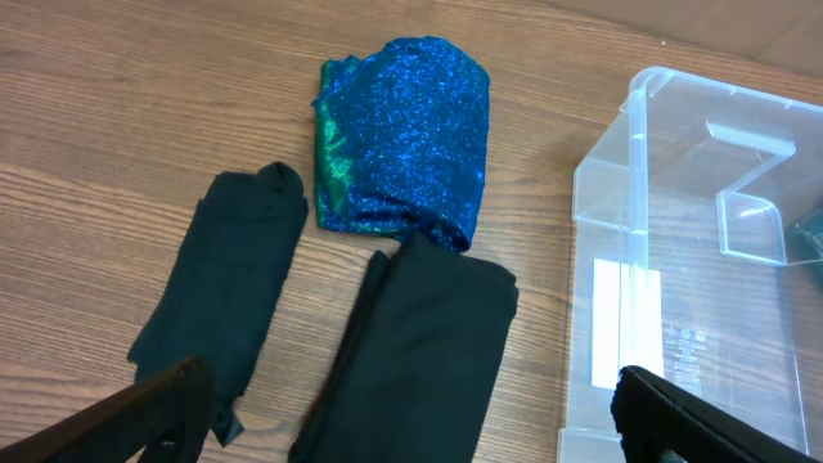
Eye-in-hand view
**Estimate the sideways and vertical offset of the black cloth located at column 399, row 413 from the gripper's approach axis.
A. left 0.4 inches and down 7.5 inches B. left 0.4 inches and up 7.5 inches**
A.

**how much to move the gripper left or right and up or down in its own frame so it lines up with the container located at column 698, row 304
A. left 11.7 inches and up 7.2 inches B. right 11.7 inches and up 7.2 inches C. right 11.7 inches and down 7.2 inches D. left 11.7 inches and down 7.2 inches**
C.

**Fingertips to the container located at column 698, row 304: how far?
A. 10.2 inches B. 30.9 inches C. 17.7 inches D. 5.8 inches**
C.

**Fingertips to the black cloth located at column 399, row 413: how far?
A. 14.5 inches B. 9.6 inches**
B.

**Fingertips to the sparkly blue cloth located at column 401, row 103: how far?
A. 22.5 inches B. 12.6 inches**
B.

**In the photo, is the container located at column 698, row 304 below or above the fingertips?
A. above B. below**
A.

